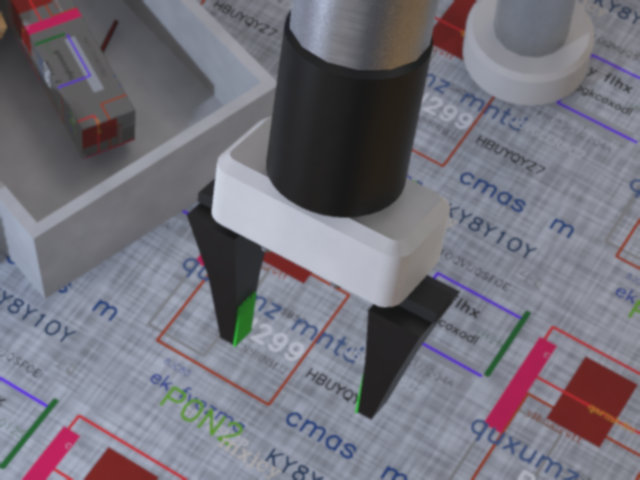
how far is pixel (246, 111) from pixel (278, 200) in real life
Approximately 0.51 m
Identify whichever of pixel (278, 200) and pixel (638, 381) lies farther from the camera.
Pixel (638, 381)
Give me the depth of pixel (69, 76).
Approximately 1.27 m
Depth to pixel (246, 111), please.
Approximately 1.24 m
